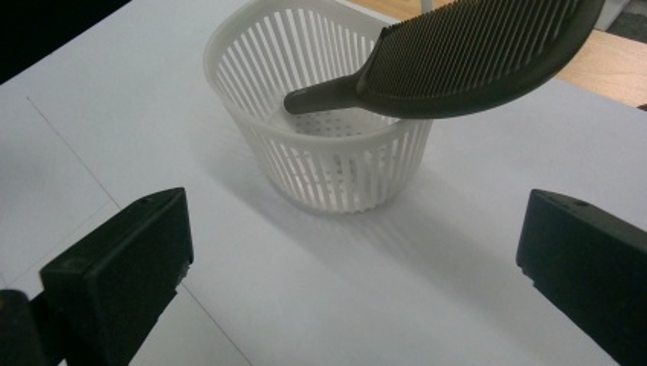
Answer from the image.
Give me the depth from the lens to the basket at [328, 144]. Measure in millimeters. Approximately 148 mm.
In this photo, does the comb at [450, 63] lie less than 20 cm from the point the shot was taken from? yep
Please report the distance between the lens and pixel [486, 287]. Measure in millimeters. 193 mm or so.
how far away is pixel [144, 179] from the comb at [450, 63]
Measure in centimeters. approx 25 cm
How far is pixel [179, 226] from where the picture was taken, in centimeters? 8 cm.
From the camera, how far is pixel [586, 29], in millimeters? About 87 mm.
